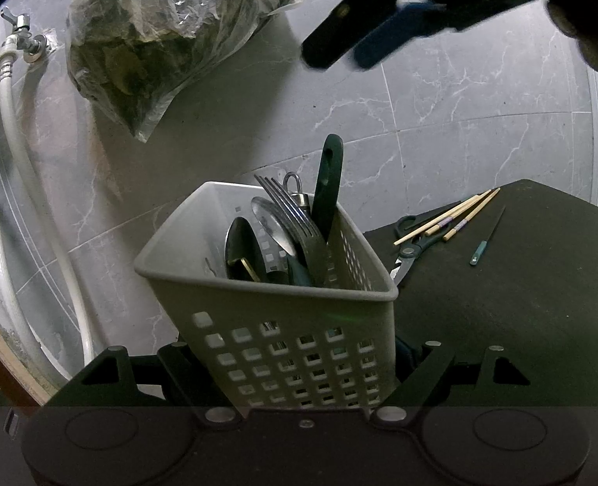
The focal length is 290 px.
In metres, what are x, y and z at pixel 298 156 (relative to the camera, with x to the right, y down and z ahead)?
(-0.001, -0.115, 0.374)

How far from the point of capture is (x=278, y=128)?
13.95 inches

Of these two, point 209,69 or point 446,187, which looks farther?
point 446,187

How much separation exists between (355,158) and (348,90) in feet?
0.320

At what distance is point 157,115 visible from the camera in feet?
0.777

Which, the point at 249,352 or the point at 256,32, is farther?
the point at 256,32

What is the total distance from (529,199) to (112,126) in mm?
666

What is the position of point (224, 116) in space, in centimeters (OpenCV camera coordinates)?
(-9.4, -16.0, 33.5)

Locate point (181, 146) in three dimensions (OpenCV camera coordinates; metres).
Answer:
(-0.151, -0.125, 0.337)

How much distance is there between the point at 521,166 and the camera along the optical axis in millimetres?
458

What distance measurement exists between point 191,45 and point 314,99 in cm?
19.5

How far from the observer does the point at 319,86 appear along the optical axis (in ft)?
1.125

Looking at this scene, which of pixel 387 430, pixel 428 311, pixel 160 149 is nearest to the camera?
pixel 387 430

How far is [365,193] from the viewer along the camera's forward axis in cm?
41.3

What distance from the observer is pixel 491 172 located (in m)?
0.447

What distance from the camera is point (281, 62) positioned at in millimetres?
321

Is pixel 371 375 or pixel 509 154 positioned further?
pixel 509 154

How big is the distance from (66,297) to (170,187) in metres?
0.279

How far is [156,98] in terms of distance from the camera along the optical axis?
0.709 feet

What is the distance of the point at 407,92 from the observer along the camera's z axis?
366mm

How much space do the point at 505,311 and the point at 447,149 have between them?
0.297 metres

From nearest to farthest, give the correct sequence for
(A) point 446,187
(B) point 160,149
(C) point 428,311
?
(C) point 428,311 < (B) point 160,149 < (A) point 446,187

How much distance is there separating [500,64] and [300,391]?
610 mm
